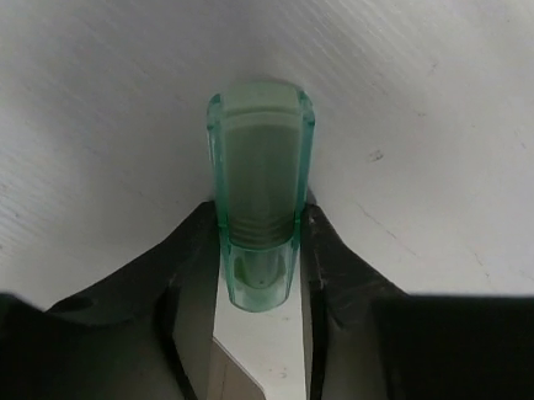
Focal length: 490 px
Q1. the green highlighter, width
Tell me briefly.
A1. It's about 26 mm across.

